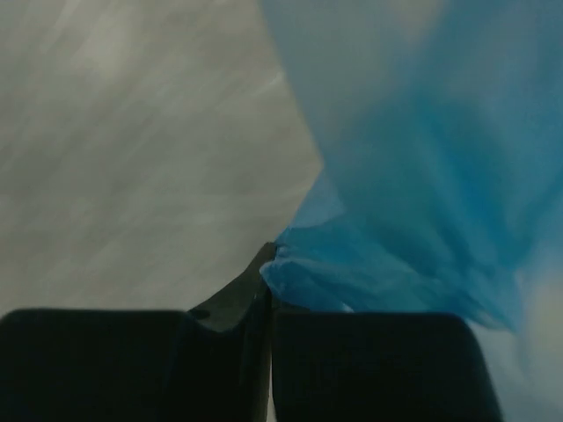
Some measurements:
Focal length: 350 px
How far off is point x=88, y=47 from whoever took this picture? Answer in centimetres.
24.8
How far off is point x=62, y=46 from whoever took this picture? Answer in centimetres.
24.1
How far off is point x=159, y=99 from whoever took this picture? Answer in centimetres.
26.1
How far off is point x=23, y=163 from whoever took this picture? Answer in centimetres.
24.0
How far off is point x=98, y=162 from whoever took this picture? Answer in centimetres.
25.9
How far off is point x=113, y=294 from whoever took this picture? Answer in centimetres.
27.3
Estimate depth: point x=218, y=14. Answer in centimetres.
24.9
